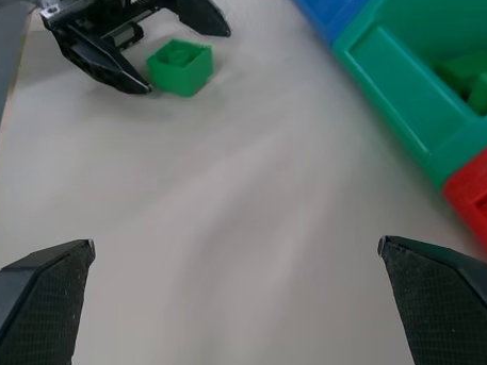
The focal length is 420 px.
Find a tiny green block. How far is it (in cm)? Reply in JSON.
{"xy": [180, 68], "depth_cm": 26.8}
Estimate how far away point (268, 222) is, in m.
0.206
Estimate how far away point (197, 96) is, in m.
0.284
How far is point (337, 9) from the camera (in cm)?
26.7
